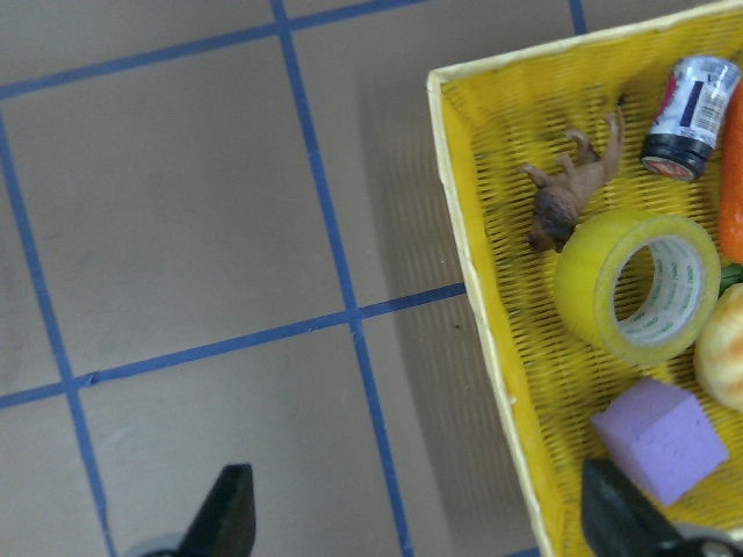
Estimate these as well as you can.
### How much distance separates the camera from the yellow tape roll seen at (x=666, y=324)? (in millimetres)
The yellow tape roll seen at (x=666, y=324) sits about 415 millimetres away.

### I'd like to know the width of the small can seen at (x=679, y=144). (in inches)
About 1.7 inches.

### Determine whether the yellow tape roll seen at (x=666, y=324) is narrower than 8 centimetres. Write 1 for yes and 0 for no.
0

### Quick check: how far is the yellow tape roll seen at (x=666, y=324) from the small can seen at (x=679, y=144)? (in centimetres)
13.6 centimetres

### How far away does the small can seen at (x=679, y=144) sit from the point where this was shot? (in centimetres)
It's 40.1 centimetres away.

